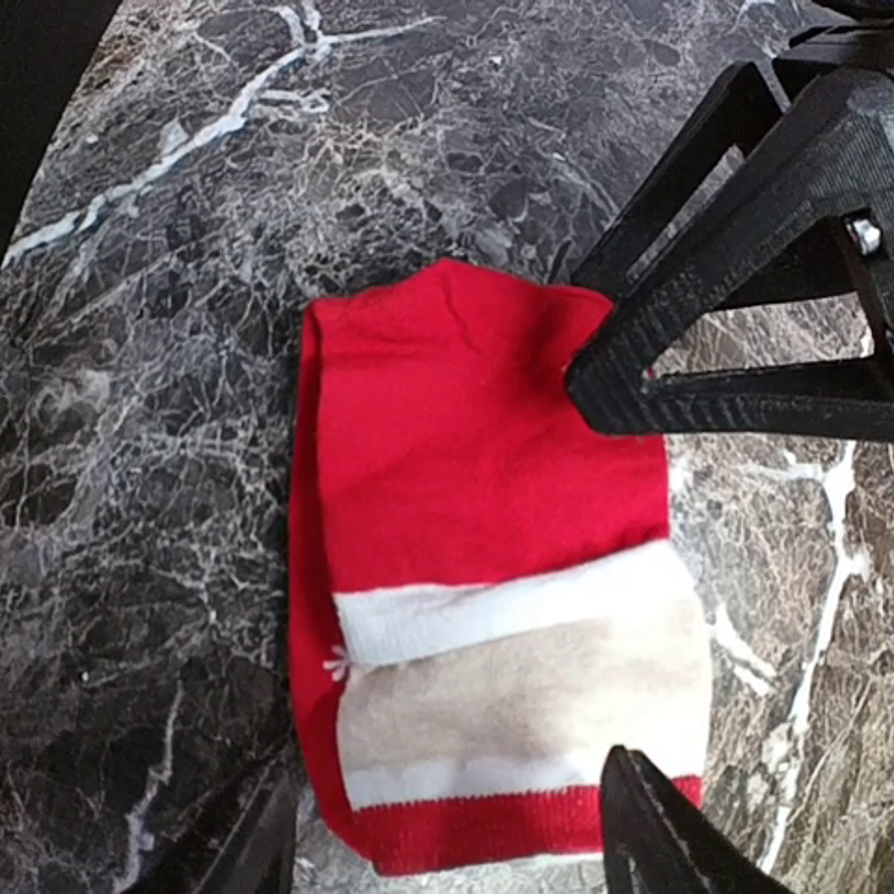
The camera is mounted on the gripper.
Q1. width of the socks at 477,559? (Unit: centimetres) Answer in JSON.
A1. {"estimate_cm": 8.0}

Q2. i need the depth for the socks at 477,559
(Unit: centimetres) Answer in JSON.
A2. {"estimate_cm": 12.5}

